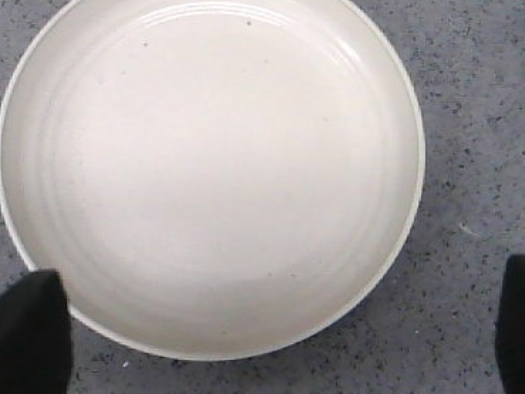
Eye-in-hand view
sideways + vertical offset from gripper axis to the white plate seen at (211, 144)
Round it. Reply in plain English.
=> It's 3cm left and 6cm down.
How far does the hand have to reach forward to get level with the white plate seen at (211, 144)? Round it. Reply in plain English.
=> Roughly 22cm.
